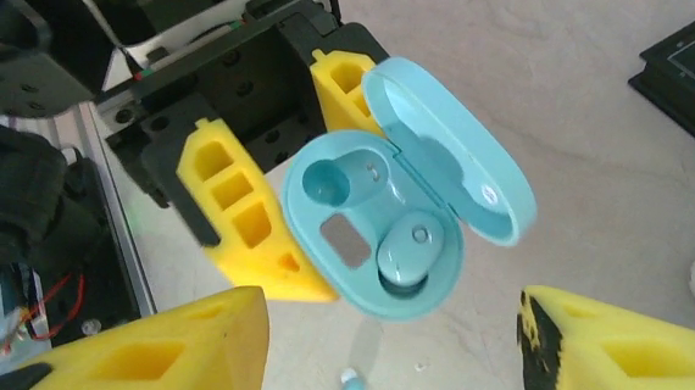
If you moved each item into the custom-cut foam slot meant for the other, which would drop in easily, the earbud @ (412, 244) or the teal case @ (440, 168)?
A: the teal case
B: the earbud
B: the earbud

If you rotated this photo by 180 degrees, would the lid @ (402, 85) be the lower of the two, compared with the earbud @ (412, 244)?
A: no
B: yes
B: yes

If the teal case @ (440, 168) were tagged 'large' and the earbud @ (412, 244) tagged 'small', would the tags be wrong?
A: yes
B: no
B: no

If fog creeps into the image from the top edge, which of the earbud @ (412, 244) or the lid is swallowed first?
A: the earbud
B: the lid
B: the lid

